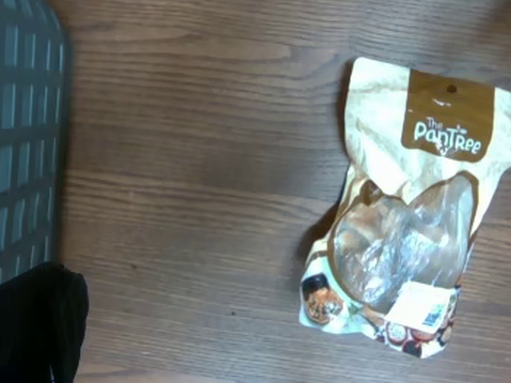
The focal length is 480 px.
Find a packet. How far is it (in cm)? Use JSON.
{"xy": [437, 129], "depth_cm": 35.3}
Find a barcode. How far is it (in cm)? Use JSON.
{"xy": [434, 315], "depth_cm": 37.2}
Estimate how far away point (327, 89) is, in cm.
39.5
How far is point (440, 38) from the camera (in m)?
0.40
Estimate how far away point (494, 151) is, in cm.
36.1
